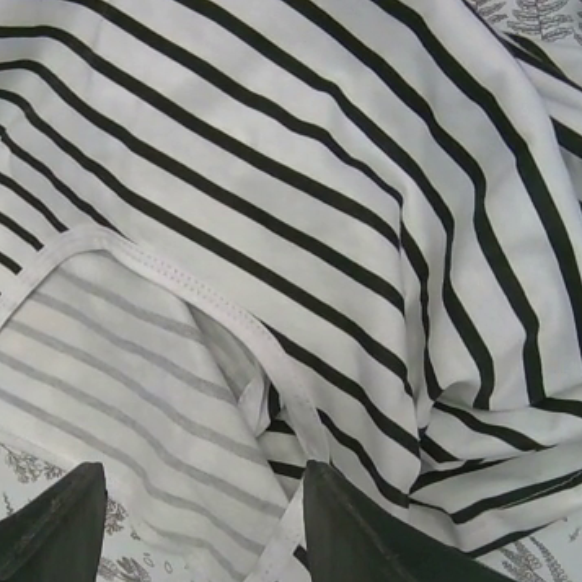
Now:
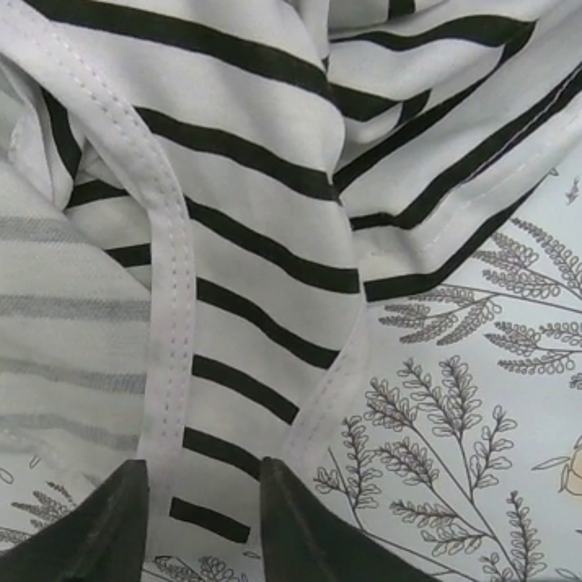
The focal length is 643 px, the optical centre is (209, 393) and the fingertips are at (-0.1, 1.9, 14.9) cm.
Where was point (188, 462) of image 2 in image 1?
out of view
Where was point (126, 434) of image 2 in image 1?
[241, 572]
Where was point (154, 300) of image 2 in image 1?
[289, 507]
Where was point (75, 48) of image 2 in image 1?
[294, 370]
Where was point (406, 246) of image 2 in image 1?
[453, 532]
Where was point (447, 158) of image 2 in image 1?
[491, 491]
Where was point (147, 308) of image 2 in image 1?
[283, 512]
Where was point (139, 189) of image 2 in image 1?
[307, 444]
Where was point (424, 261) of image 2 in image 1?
[463, 544]
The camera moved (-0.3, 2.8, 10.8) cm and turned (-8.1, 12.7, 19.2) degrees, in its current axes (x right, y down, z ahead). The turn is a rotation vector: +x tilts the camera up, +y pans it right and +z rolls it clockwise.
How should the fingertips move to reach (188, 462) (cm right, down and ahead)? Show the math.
Same point in image 1: out of view, so can't triangulate
Depth by eye ≈ 16.4 cm
Right of the camera = (x − centre x) × depth / focal length = (188 − 209) × 16.4 / 643 = -0.5 cm
Down from the camera = (y − centre y) × depth / focal length = (462 − 393) × 16.4 / 643 = 1.8 cm
Offset = (right, down, depth) − fingertips = (-0.5, 1.8, 16.4) − (-0.1, 1.9, 14.9) = (-0.4, -0.1, 1.5) cm
Between the fingers? maybe
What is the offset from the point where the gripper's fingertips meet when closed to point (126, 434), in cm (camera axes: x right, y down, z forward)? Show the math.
Same point in image 1: (241, 572)
Lens distortion: small
With the camera's turn undone = (241, 572) rotated by (8.1, -12.7, -19.2) degrees = (142, 483)
Parallax in y = 483 − 434 = 49 px
Pixels from centre = 483 − 393 = 90 px
Depth = (focal length × move down − pixels from centre × move ahead) / parallax = (643 × 2.8 − 90 × 10.8) / 49 = (1800.4 − 972) / 49 = 828.4 / 49 = 16.9 cm
Right of the camera = (x − centre x) × depth / focal length = (126 − 209) × 16.9 / 643 = -2.2 cm
Down from the camera = (y − centre y) × depth / focal length = (434 − 393) × 16.9 / 643 = 1.1 cm
Offset = (right, down, depth) − fingertips = (-2.2, 1.1, 16.9) − (-0.1, 1.9, 14.9) = (-2.1, -0.8, 2.0) cm
Between the fingers? no
